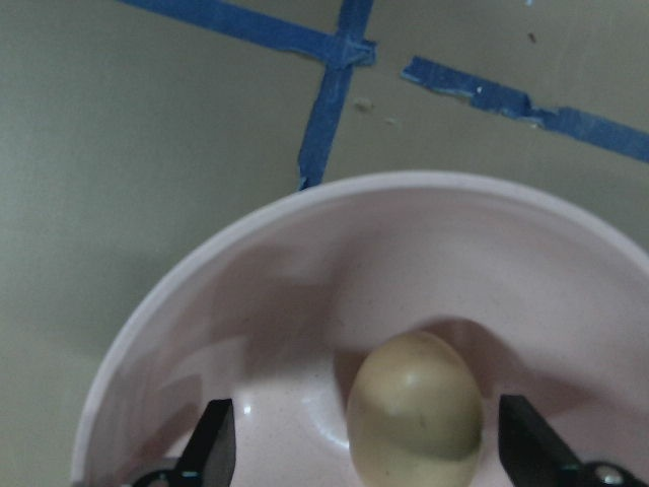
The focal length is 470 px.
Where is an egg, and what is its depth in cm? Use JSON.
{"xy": [413, 405], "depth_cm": 13.6}
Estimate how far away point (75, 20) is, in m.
0.15
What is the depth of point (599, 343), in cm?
14.0
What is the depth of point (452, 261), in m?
0.15
